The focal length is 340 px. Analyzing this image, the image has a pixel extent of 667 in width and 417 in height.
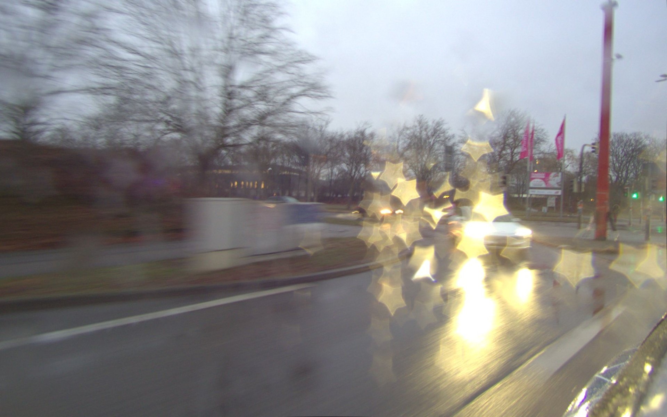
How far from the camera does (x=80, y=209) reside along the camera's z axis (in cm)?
1040

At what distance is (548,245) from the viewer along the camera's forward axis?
12.5 metres

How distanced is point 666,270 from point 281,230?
8987 millimetres

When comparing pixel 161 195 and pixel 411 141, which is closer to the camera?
pixel 161 195

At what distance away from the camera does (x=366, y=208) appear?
25.3 meters

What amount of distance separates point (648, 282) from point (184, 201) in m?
14.4

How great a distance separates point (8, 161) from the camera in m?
10.3

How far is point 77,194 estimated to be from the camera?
10.9m

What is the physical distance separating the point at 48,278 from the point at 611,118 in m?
20.0

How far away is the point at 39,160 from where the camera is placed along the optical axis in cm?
1226

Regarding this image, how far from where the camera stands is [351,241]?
11.0 m

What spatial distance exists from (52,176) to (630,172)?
77.9 meters

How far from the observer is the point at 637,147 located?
5686cm

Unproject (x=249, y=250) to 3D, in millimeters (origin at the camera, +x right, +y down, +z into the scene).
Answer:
(-1664, 927, 7253)

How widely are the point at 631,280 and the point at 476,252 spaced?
4080 mm

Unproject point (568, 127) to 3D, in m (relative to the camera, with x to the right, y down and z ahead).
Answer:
(23.42, -7.25, 33.67)

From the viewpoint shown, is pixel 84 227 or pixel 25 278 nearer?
pixel 25 278

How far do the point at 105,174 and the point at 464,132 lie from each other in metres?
36.4

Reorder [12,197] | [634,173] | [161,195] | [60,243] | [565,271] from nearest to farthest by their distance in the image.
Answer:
[565,271], [60,243], [12,197], [161,195], [634,173]

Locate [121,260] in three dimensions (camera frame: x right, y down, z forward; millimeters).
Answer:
(-4539, 1182, 7546)

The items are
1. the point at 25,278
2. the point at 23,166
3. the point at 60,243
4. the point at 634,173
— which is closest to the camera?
the point at 25,278

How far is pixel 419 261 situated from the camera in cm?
876

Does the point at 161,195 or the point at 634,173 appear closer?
the point at 161,195
